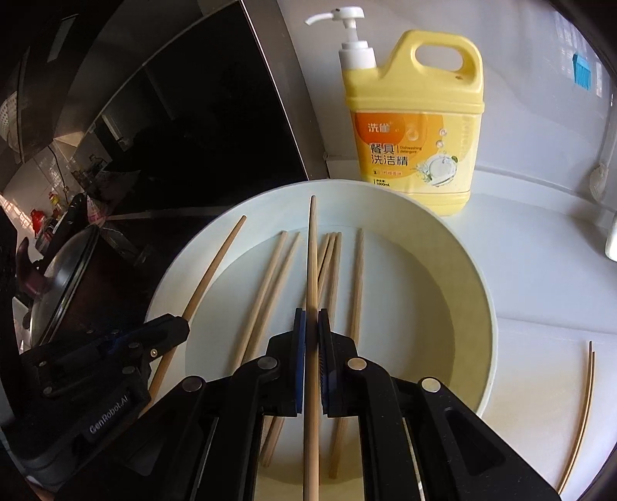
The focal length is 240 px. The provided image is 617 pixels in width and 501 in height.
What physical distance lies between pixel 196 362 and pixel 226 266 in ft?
0.382

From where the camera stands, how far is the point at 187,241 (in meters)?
0.378

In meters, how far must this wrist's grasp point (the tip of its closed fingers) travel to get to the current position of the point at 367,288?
0.097

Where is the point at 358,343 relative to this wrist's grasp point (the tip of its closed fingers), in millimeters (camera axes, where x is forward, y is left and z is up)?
(55, -38, -29)

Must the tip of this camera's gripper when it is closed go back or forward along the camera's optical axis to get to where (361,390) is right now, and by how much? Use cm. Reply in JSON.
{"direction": "back", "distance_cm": 6.2}

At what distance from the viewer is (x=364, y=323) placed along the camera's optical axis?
0.192 m

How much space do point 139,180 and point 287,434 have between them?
526 mm

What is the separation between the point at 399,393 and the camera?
6.7 cm

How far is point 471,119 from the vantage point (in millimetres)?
149

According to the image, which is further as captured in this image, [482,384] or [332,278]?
[332,278]

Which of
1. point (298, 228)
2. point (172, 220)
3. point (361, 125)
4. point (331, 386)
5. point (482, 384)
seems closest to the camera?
point (331, 386)

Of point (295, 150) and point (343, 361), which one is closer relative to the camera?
point (343, 361)

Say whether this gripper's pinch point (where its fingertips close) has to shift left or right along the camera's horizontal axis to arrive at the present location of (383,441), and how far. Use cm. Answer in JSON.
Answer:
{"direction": "right", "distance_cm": 1.7}

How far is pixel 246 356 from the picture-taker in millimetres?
198

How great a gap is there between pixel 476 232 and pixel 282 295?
0.240m

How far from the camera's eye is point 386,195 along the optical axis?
0.200 meters

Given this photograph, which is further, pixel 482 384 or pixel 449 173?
pixel 449 173

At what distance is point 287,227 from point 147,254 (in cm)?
22.5

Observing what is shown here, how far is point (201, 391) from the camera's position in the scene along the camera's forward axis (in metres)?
0.062

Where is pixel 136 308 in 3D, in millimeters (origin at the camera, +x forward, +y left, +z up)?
(220, 203, -53)

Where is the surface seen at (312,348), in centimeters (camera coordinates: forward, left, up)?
(10.5, -0.1, -3.9)

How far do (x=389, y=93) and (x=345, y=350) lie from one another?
0.199m

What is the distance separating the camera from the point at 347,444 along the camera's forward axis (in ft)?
0.451

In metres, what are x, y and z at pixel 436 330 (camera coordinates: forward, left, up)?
(0.171, -0.105, -0.055)

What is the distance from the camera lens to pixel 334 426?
5.84 inches

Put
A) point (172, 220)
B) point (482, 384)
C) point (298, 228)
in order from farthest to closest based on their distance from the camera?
point (172, 220)
point (298, 228)
point (482, 384)

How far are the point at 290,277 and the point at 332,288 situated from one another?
47 mm
